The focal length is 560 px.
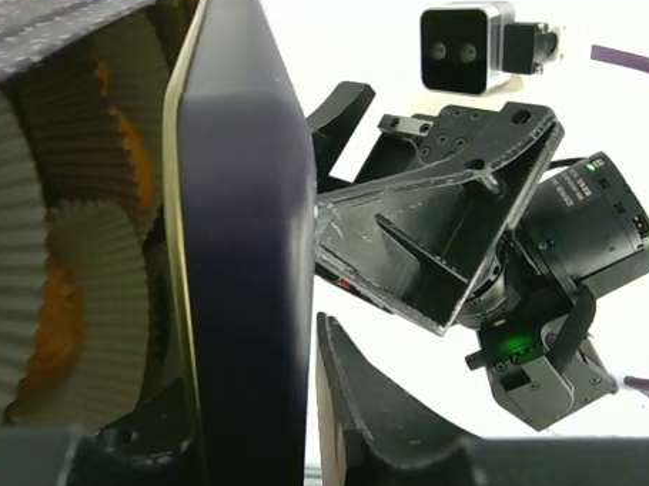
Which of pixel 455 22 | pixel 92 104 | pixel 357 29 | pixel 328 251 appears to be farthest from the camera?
pixel 357 29

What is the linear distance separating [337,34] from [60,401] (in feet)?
1.622

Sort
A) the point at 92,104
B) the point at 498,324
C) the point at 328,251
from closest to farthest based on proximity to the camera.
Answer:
the point at 92,104
the point at 328,251
the point at 498,324

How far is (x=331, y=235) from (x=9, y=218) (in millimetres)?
96

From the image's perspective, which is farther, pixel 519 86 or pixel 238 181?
pixel 519 86

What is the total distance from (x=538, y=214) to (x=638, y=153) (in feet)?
1.265

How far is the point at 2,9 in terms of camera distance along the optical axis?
0.122 m

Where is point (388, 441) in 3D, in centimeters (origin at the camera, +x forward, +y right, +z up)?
(6.5, 0.7, -2.3)

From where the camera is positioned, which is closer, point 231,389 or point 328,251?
point 231,389

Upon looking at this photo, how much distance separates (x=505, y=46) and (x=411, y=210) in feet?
0.385

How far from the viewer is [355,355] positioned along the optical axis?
10.7 cm

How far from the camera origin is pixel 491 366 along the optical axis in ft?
1.080

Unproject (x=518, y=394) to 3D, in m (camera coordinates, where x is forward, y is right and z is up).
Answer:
(0.330, 0.113, -0.088)

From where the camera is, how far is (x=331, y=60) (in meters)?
0.585

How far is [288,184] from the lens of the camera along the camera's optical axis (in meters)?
0.054

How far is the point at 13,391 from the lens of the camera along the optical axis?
131 millimetres

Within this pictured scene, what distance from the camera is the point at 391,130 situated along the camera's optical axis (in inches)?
11.54

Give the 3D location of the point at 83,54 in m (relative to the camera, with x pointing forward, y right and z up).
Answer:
(0.152, -0.067, 0.052)

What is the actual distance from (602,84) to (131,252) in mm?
552

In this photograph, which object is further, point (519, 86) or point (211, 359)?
point (519, 86)

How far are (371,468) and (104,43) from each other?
17.4 centimetres

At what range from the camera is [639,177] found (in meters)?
0.621

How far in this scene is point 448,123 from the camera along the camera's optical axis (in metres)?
0.267
